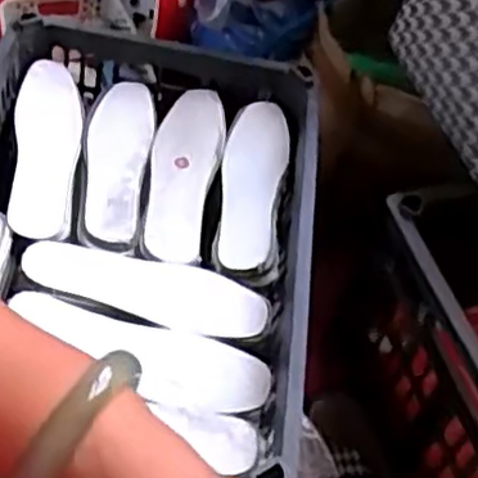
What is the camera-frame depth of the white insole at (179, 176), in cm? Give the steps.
Edges: (200, 88), (165, 261)
Physical size across the line of sight ≈ 17.9 cm
Apparent size = √((200 − 165)² + (261 − 88)²) = 177 px
Focal length ≈ 820 px
Depth = focal length × physical size / apparent size = 820 × 17.9 / 177 = 82.9 cm
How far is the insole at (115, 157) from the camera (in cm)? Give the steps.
Edges: (130, 81), (102, 247)
Physical size across the line of sight ≈ 17.1 cm
Apparent size = √((130 − 102)² + (247 − 81)²) = 168 px
Depth = focal length × physical size / apparent size = 820 × 17.1 / 168 = 83.5 cm
